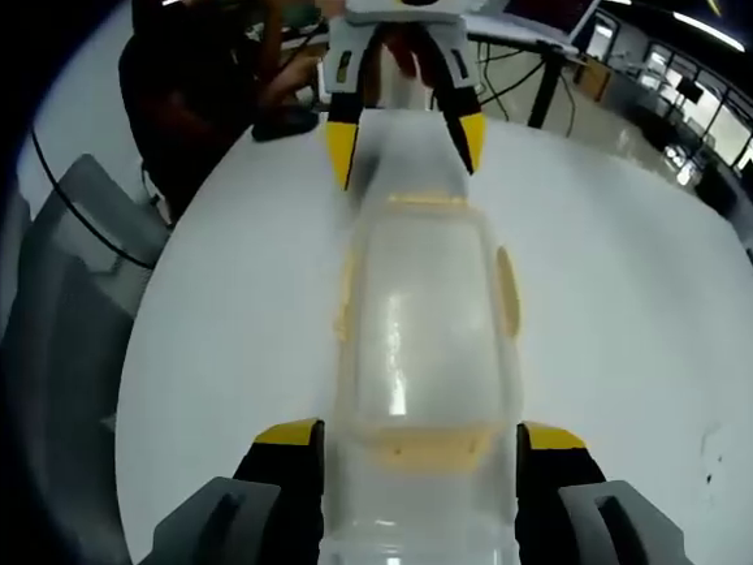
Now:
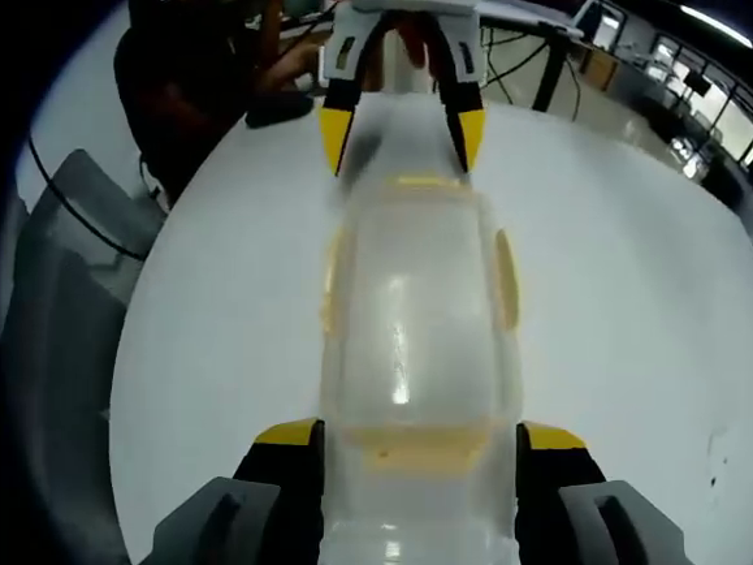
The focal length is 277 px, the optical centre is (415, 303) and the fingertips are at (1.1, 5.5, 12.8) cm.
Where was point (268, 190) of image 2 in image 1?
[277, 204]
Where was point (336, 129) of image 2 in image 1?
[342, 143]
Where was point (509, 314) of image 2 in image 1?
[510, 323]
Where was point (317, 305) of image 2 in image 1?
[331, 316]
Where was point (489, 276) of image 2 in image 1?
[491, 289]
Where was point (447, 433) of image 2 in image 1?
[451, 433]
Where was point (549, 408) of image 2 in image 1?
[548, 408]
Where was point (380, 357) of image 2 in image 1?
[388, 362]
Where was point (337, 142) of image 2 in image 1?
[344, 156]
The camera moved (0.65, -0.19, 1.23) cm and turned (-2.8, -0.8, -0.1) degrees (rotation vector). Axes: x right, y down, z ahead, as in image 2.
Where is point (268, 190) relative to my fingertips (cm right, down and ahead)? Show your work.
Match in image 1: (277, 204)
Lens distortion: too large to triangulate
Depth by eye ≈ 20.9 cm
Right of the camera ≈ -13.2 cm
Down from the camera ≈ -10.2 cm
Offset = (right, down, depth) - fingertips = (-13.2, -10.2, 20.9) - (1.1, 5.5, 12.8) = (-14.3, -15.7, 8.1) cm
Is that point where the fingertips would close? no
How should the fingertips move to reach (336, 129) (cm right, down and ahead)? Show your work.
Match in image 1: (342, 143)
Lens distortion: too large to triangulate
Depth by eye ≈ 14.7 cm
Right of the camera ≈ -5.1 cm
Down from the camera ≈ -11.2 cm
Offset = (right, down, depth) - fingertips = (-5.1, -11.2, 14.7) - (1.1, 5.5, 12.8) = (-6.2, -16.7, 1.9) cm
Is that point where the fingertips would close? no
